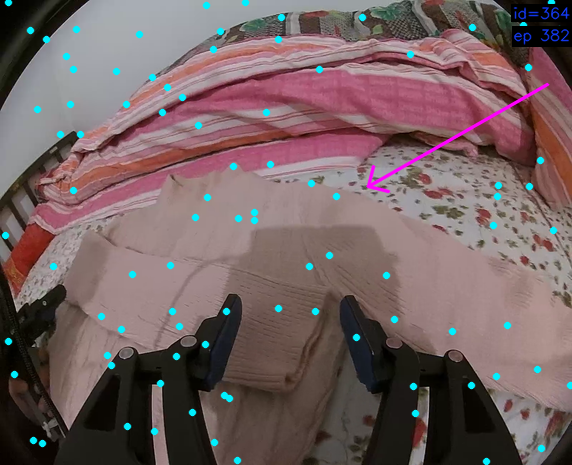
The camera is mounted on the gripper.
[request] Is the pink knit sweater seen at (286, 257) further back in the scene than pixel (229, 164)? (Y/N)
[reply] N
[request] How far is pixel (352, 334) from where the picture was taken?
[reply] 9.3 centimeters
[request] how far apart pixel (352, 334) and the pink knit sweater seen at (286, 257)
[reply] 8.4 centimeters
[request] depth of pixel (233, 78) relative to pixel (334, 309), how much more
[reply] 11.3 centimeters
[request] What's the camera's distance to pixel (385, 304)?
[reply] 12.2 centimeters
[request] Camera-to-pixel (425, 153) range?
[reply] 25.6 centimeters
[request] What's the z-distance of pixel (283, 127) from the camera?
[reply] 28.2 centimeters
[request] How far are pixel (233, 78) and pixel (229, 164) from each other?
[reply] 13.4 centimeters
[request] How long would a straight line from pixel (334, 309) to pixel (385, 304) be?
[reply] 3.2 centimeters
